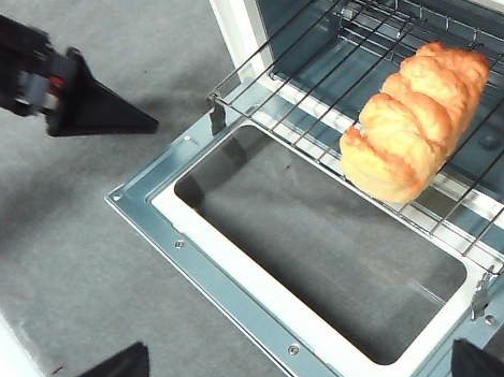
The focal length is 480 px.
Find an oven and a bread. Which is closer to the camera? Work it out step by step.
Oven: at (351, 287), depth ≈ 36.6 cm
Bread: at (414, 122), depth ≈ 27.2 cm
Comparison: 27.2 < 36.6
Closer to the camera: bread
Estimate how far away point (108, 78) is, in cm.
53.8
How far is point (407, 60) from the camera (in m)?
0.292
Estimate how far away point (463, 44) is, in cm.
40.5
